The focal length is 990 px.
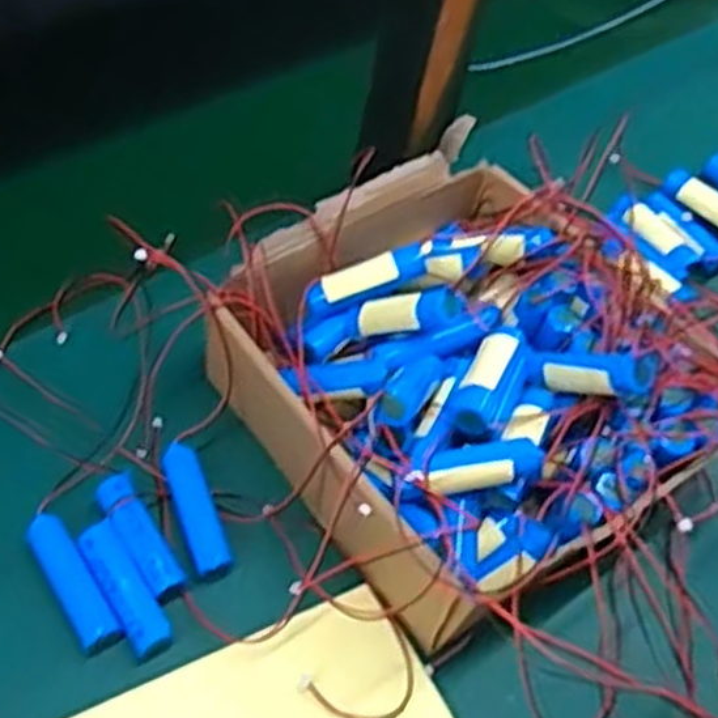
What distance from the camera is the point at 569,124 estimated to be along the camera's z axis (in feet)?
2.504

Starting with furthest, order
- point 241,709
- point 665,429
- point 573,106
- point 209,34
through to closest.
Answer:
point 209,34 → point 573,106 → point 665,429 → point 241,709

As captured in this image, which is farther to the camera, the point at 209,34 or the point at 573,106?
the point at 209,34

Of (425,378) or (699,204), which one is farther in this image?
(699,204)

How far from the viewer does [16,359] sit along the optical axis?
0.542 metres

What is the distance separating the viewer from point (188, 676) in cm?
44.3

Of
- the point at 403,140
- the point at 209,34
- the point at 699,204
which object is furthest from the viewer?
the point at 209,34

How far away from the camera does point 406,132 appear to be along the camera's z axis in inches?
23.59

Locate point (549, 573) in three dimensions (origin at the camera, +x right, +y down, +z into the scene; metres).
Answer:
(0.083, 0.095, 0.445)

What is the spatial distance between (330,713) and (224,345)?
181mm

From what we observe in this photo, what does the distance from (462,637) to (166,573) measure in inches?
5.61

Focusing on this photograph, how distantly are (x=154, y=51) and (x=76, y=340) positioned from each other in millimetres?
1547

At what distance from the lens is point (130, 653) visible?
0.447 metres

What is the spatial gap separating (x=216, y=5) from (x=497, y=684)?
1.721 meters

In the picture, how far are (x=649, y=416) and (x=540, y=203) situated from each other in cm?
13.4

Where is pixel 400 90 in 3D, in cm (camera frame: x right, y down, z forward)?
(2.4, -15.8, 58.5)

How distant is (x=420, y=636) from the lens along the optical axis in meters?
0.473

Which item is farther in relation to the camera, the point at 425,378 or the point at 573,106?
the point at 573,106

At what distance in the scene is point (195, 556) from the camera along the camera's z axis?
46.7 cm

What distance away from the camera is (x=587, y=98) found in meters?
0.783

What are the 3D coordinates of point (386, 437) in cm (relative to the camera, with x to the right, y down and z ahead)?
(1.2, 3.7, 46.3)

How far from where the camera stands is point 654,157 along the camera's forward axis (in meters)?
0.756

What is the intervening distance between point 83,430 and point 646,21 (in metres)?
0.618
